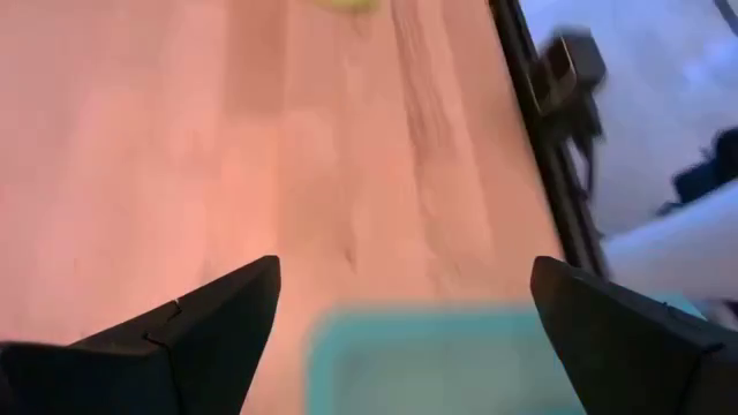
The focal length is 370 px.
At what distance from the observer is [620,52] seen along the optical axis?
63.71 inches

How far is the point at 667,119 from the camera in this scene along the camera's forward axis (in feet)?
4.827

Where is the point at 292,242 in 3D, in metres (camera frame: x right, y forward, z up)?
(-0.052, 0.245, -0.021)

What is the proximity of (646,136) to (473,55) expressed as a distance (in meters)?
1.455

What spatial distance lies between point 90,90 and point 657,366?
0.358 m

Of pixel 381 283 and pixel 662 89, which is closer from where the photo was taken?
pixel 381 283

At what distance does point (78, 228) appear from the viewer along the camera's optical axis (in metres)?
0.234

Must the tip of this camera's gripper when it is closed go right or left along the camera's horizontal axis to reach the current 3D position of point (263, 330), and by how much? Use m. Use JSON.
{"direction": "left", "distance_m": 0.038}

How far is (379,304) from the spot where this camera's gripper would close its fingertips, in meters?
0.132

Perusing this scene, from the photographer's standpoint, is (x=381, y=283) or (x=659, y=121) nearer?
(x=381, y=283)

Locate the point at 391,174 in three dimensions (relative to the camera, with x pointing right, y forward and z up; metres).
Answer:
(0.014, 0.276, 0.027)

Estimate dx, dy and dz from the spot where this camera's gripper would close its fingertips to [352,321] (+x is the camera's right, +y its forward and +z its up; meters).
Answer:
(-0.022, 0.120, -0.048)

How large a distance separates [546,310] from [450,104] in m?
0.243

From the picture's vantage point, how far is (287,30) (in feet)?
1.069

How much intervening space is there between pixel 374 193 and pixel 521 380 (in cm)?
15.3

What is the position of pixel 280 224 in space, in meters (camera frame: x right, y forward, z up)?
(-0.061, 0.250, -0.009)

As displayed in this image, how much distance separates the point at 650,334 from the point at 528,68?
12.11 inches

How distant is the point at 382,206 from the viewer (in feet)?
0.866

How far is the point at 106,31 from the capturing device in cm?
30.4

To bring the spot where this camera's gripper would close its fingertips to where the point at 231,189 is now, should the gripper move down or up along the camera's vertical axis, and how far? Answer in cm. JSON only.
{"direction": "up", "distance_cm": 3.4}

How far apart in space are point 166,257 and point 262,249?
0.192 ft

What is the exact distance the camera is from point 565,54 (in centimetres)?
26.3

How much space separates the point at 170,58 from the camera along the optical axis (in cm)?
29.9

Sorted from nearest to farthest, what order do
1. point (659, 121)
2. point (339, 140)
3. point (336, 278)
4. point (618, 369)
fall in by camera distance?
point (618, 369)
point (336, 278)
point (339, 140)
point (659, 121)

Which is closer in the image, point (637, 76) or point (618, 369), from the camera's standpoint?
point (618, 369)

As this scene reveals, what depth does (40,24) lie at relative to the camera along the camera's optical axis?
0.983ft

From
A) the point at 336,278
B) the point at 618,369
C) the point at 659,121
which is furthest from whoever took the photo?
the point at 659,121
